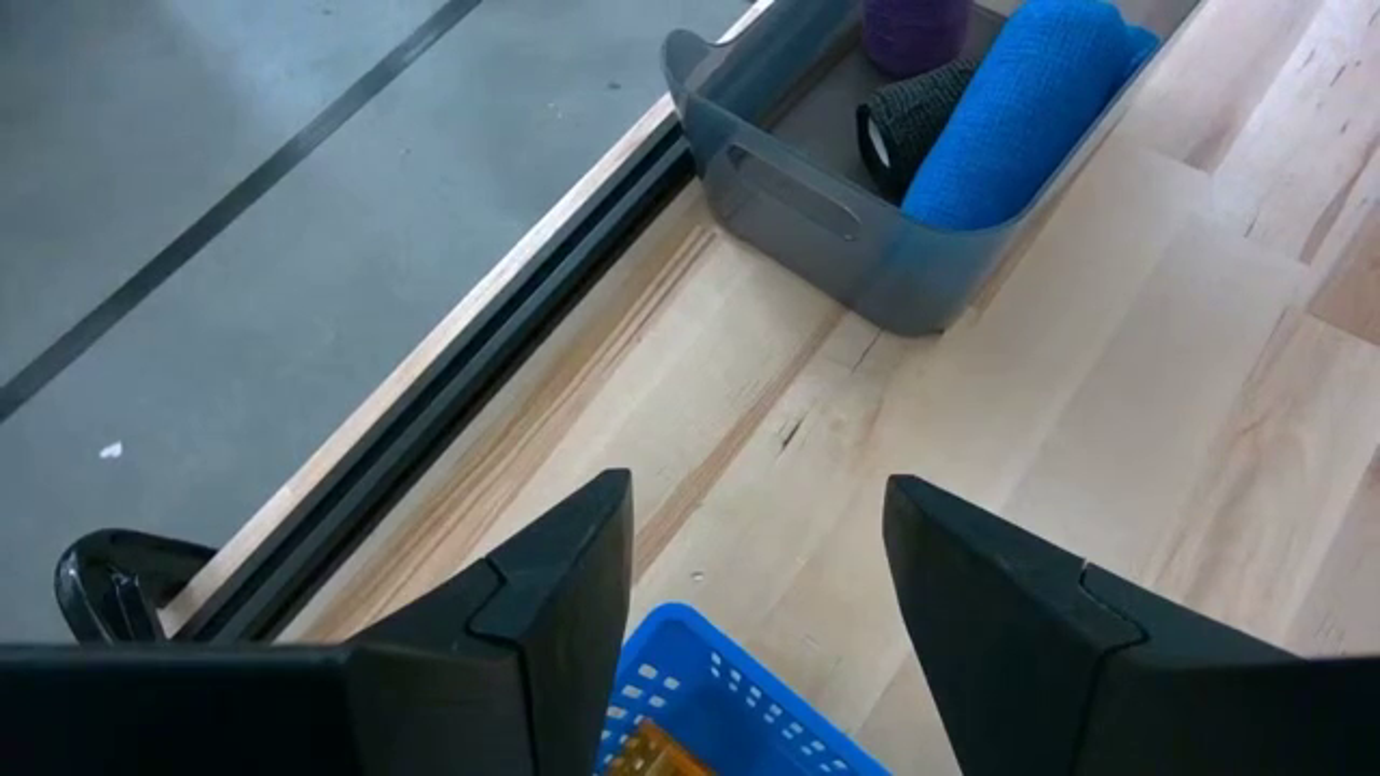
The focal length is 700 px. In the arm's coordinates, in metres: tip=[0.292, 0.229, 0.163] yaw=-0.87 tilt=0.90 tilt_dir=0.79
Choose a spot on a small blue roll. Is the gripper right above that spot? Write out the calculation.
Small blue roll: pixel (1014, 108)
Going straight down, the gripper lands at: (774, 678)
Offset right in the picture ≈ 0.094 m
Offset up in the picture ≈ 0.167 m
Picture right, in the arm's axes = (cos(yaw), sin(yaw)) = (cos(-0.87), sin(-0.87)) = (0.645, -0.764)
Picture up, in the arm's axes = (-sin(yaw), cos(yaw)) = (0.764, 0.645)
Move = offset right * picture right + offset up * picture up = 0.094 * (0.645, -0.764) + 0.167 * (0.764, 0.645) = (0.188, 0.036) m
Goal = tip + move = (0.292, 0.229) + (0.188, 0.036) = (0.480, 0.265) m
Length of the move = sqrt(0.188^2 + 0.036^2) = 0.191 m
Lined up (within 0.02 m)? 0.191 >= 0.02, so no
